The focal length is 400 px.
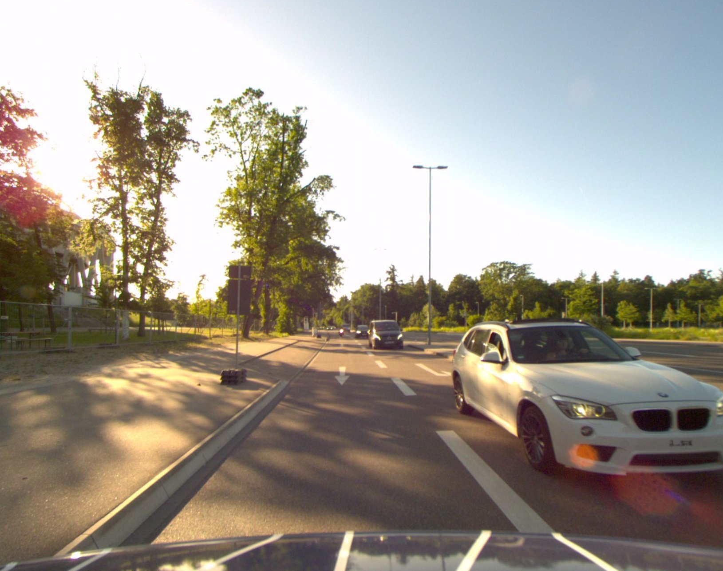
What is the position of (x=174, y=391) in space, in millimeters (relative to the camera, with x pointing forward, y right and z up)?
(9047, -4335, -2464)

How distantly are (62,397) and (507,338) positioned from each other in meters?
8.72

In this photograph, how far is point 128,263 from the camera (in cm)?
2837

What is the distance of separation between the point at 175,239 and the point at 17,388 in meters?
25.0

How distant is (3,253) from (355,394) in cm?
3169

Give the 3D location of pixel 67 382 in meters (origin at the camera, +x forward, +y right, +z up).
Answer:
(9.97, -7.53, -2.49)

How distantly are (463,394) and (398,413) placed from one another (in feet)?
5.18

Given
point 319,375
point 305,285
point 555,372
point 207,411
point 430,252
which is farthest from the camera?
point 305,285

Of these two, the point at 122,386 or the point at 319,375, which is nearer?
the point at 122,386

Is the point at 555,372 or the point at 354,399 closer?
the point at 555,372

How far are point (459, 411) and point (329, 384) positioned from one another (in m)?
5.06

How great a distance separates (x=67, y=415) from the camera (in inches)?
256

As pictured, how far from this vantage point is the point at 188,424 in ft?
20.1

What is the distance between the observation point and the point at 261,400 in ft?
27.1

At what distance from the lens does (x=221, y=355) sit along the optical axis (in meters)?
19.0

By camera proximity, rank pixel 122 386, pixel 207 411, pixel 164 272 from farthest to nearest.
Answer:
pixel 164 272 > pixel 122 386 > pixel 207 411

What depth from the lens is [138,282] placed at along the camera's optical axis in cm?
2875

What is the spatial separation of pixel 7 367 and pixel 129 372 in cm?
367

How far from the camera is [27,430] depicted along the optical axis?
218 inches

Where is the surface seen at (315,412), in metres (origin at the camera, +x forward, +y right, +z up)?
(7.76, -0.90, -2.52)

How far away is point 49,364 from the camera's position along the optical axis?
12936mm

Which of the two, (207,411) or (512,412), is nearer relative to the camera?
(512,412)

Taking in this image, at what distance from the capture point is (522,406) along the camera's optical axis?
433cm
